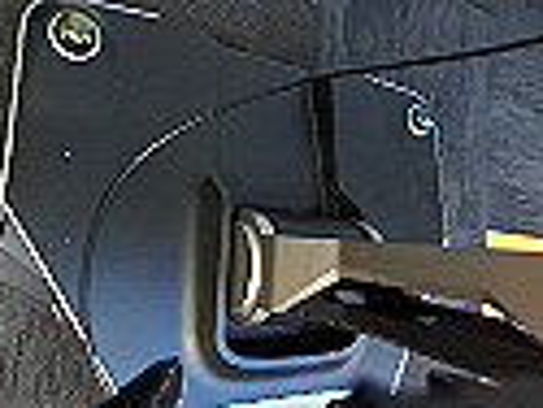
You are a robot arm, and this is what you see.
the surface at (x=275, y=236) depth (from camera) (centimetres) ... 37.1
camera depth of the surface at (x=241, y=119) (centimetres) ... 55.2
the surface at (x=536, y=240) vs the surface at (x=436, y=102) depth delta (centimetres) ... 24.4
